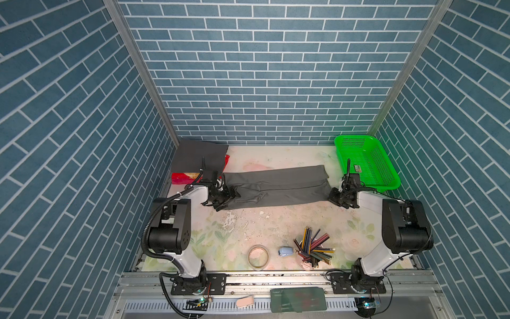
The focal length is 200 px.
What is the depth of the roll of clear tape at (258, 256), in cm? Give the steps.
Actual span ~ 9.9 cm
Edges: (249, 247), (267, 265)
Apparent span = sqrt((267 - 249)**2 + (265 - 247)**2) = 25 px
Distance from the camera = focal length * actual span / apparent span = 200 * 9.9 / 25 = 79.2 cm
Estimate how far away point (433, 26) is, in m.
0.760
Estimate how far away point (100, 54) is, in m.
0.673
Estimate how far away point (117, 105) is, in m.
0.743
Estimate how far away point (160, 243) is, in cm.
47.4
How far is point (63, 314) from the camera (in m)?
0.546
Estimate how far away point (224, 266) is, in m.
0.799
